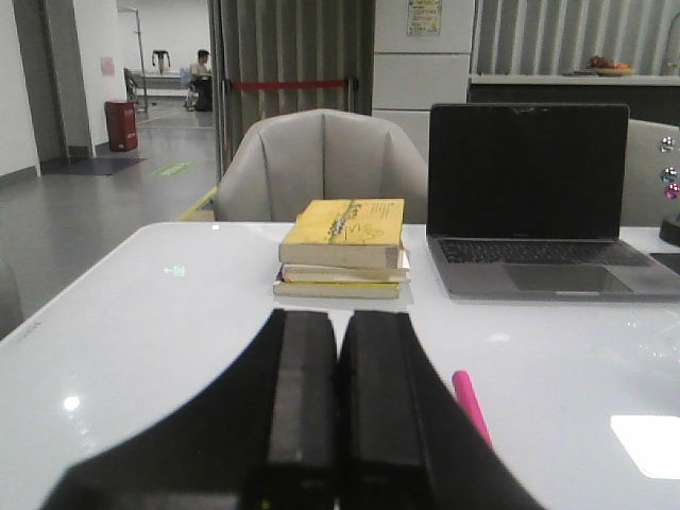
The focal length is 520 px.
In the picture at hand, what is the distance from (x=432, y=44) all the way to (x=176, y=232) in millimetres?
2691

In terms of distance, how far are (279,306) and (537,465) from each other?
326 mm

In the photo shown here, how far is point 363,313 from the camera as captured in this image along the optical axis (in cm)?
11.3

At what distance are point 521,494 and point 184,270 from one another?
2.240 ft

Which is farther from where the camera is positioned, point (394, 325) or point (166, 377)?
point (166, 377)

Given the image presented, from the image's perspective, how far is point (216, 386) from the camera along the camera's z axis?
8.6 cm

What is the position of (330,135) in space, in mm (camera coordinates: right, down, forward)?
(-23, -219, 1188)

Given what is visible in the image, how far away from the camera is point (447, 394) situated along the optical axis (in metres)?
0.088

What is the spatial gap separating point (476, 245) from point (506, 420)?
39.2cm

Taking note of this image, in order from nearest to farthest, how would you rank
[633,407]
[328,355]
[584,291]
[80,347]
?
[328,355] → [633,407] → [80,347] → [584,291]

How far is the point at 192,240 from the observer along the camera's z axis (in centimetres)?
82.7

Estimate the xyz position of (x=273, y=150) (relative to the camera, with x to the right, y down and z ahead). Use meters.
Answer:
(-0.149, -0.180, 1.155)

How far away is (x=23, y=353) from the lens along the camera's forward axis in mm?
506

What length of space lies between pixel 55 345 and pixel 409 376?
0.526m

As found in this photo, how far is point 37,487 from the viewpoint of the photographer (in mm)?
347

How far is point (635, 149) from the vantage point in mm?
1095

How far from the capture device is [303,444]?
0.244ft

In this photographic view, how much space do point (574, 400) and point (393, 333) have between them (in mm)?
404

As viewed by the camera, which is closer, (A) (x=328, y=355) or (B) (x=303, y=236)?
(A) (x=328, y=355)

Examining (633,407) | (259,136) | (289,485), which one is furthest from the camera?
(259,136)

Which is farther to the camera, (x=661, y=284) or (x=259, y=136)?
(x=259, y=136)

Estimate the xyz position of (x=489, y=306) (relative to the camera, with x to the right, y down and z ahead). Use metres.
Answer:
(0.173, 0.088, 0.609)

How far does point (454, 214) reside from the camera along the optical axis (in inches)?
32.28
